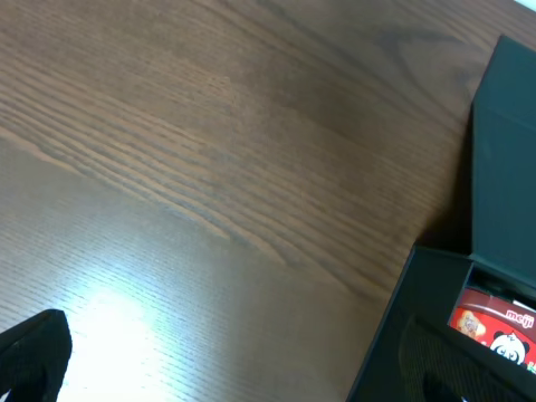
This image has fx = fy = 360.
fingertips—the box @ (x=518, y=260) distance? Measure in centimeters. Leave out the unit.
32.0
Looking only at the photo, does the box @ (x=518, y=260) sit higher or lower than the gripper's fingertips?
higher
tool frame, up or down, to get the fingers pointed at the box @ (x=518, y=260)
down
